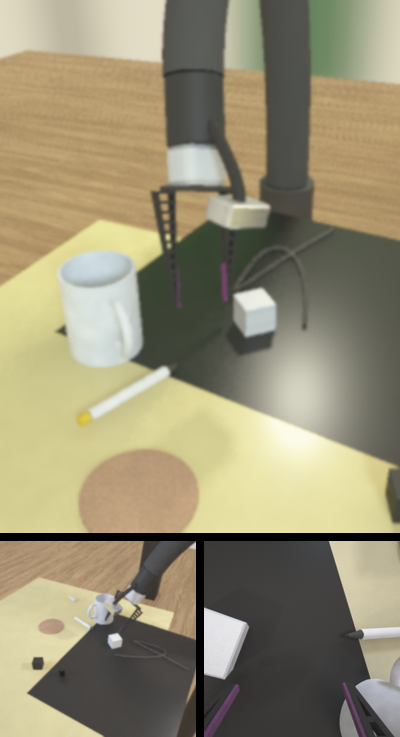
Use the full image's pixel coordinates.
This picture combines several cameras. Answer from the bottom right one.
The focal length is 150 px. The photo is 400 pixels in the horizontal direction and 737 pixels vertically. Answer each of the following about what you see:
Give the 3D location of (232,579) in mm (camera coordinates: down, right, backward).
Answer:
(-48, -56, -126)

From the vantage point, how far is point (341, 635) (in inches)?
6.06

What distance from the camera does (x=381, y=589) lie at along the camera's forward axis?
0.553ft

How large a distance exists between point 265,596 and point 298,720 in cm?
11.4

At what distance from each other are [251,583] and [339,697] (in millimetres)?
133

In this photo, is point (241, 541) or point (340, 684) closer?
point (241, 541)

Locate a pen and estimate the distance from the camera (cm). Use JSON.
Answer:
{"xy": [392, 632], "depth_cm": 15.9}

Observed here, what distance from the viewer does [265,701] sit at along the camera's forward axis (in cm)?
13.3

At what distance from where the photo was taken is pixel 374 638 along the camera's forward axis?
155 mm

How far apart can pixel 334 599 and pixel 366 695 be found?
9.4 centimetres

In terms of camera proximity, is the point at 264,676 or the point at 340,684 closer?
the point at 264,676

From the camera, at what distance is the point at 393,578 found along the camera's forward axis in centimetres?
17.3

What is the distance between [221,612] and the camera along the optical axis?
0.407 feet

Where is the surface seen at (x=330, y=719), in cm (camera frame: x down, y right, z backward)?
(7.8, 2.8, -15.0)

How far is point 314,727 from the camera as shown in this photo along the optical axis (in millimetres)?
145

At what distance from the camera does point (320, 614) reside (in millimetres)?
148

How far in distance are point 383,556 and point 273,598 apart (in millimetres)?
134
